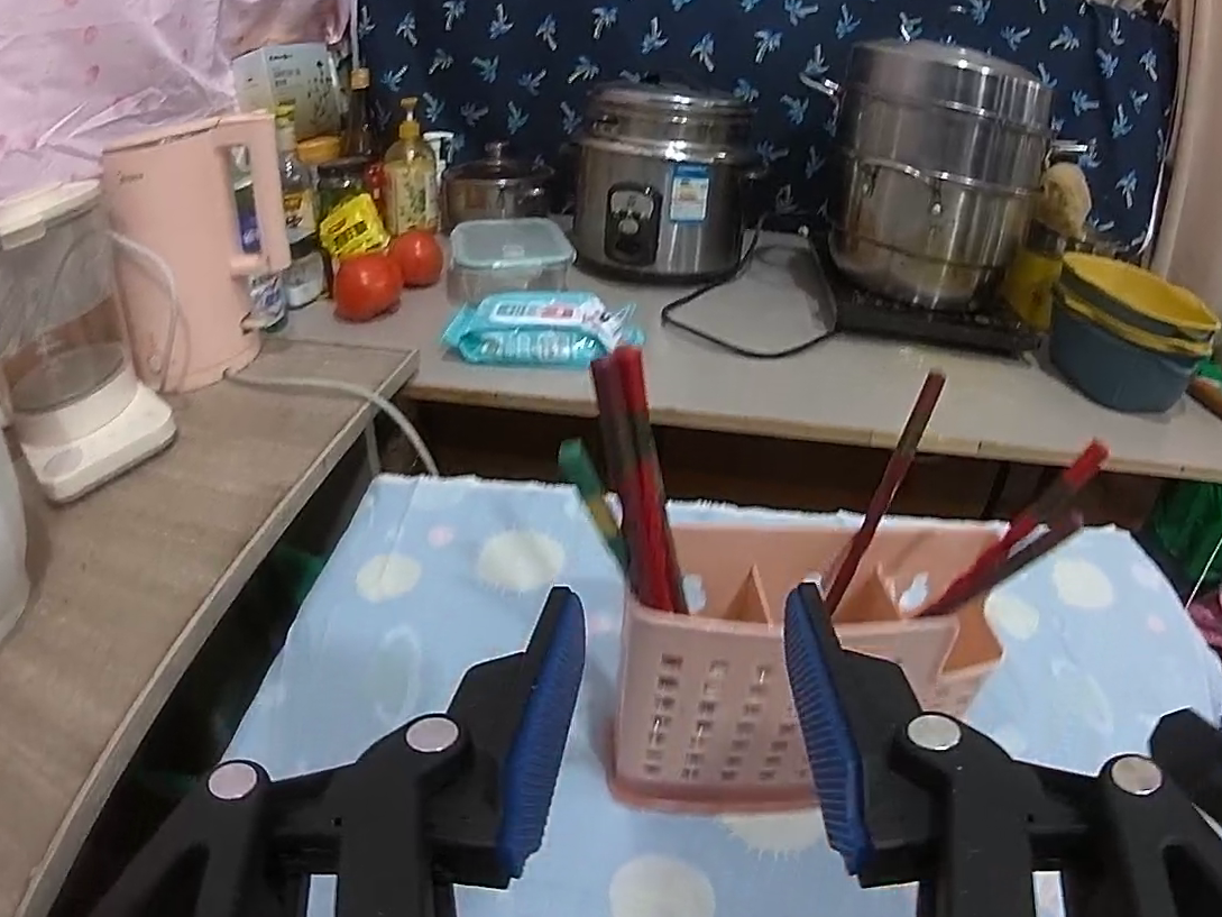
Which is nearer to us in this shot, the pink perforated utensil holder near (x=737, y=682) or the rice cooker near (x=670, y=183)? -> The pink perforated utensil holder
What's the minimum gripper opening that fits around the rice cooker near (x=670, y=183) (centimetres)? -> Approximately 21.9 cm
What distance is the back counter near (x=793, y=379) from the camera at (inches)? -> Approximately 27.9 in
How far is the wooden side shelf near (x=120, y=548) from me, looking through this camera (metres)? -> Approximately 0.348 m
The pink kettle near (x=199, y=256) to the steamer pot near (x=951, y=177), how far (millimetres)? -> Approximately 786 mm
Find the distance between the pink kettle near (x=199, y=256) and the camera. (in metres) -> Approximately 0.493 m
